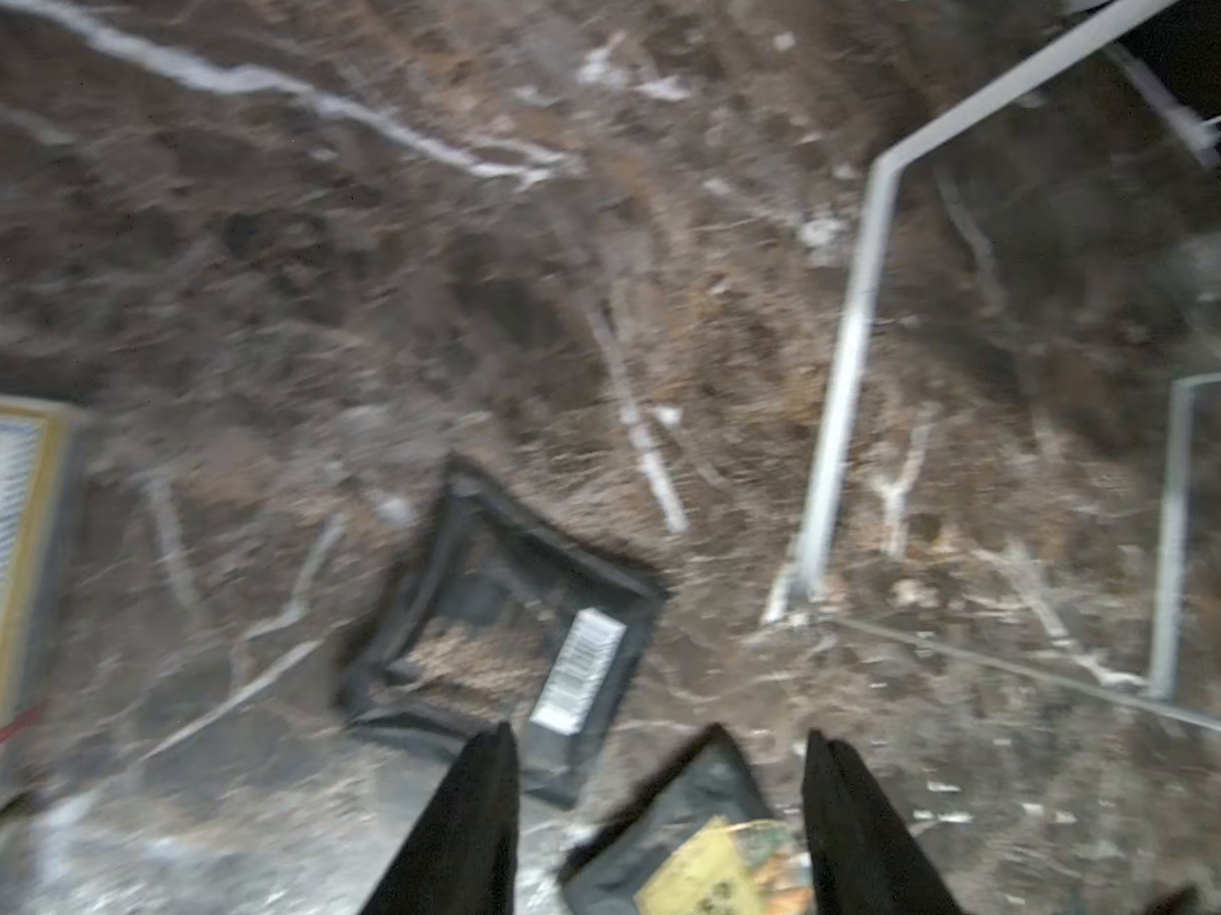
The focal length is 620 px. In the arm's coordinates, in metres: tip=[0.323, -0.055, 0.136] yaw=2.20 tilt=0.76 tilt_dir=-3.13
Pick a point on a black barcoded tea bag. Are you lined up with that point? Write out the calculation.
Black barcoded tea bag: at (510, 627)
Going straight down, the gripper lands at: (509, 632)
Offset right in the image ≈ 0.000 m
Offset up in the image ≈ 0.001 m
Image right, in the arm's axes = (cos(yaw), sin(yaw)) = (cos(2.20), sin(2.20)) = (-0.589, 0.808)
Image up, in the arm's axes = (-sin(yaw), cos(yaw)) = (-0.808, -0.589)
Move = offset right × image right + offset up × image up = 0.000 × (-0.589, 0.808) + 0.001 × (-0.808, -0.589) = (-0.001, -0.001) m
Target = tip + move = (0.323, -0.055) + (-0.001, -0.001) = (0.322, -0.056) m
Length of the move = √((-0.001)² + (-0.001)²) = 0.001 m
Lined up (within 0.02 m)? 0.001 < 0.02, so yes
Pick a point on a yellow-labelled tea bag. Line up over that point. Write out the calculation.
Yellow-labelled tea bag: at (699, 892)
Going straight down, the gripper lands at: (509, 632)
Offset right in the image ≈ 0.072 m
Offset up in the image ≈ -0.092 m
Image right, in the arm's axes = (cos(yaw), sin(yaw)) = (cos(2.20), sin(2.20)) = (-0.589, 0.808)
Image up, in the arm's axes = (-sin(yaw), cos(yaw)) = (-0.808, -0.589)
Move = offset right × image right + offset up × image up = 0.072 × (-0.589, 0.808) + (-0.092) × (-0.808, -0.589) = (0.032, 0.112) m
Target = tip + move = (0.323, -0.055) + (0.032, 0.112) = (0.355, 0.057) m
Length of the move = √(0.032² + 0.112²) = 0.116 m
Lined up before moving (within 0.02 m)? 0.116 ≥ 0.02, so no
